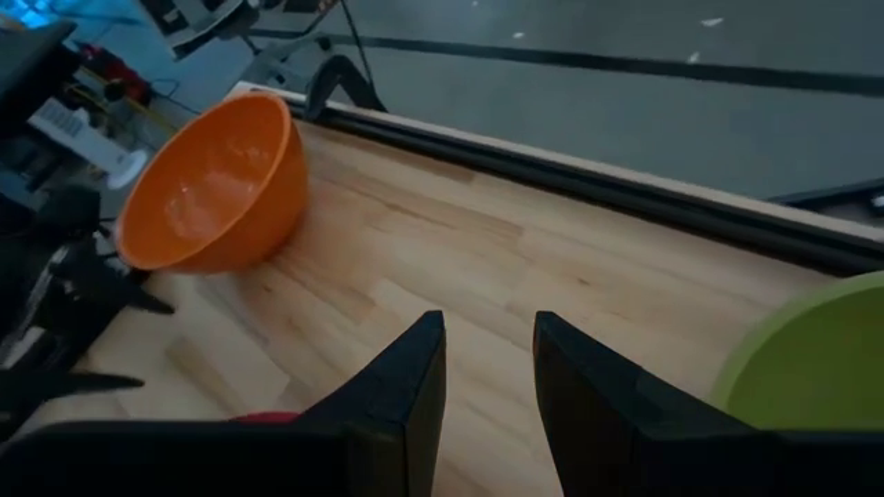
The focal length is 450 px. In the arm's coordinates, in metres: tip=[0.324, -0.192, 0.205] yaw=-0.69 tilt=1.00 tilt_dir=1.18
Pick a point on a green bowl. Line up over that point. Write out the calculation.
Green bowl: at (815, 366)
Spot straight below the gripper: (607, 457)
Error right in the image ≈ 0.110 m
Error up in the image ≈ 0.029 m
Image right, in the arm's axes = (cos(yaw), sin(yaw)) = (cos(-0.69), sin(-0.69)) = (0.771, -0.637)
Image up, in the arm's axes = (-sin(yaw), cos(yaw)) = (0.637, 0.771)
Move = error right × image right + error up × image up = 0.110 × (0.771, -0.637) + 0.029 × (0.637, 0.771) = (0.103, -0.048) m
Goal = tip + move = (0.324, -0.192) + (0.103, -0.048) = (0.427, -0.240) m
Length of the move = √(0.103² + (-0.048)²) = 0.114 m
Lined up already (within 0.02 m)? 0.114 ≥ 0.02, so no
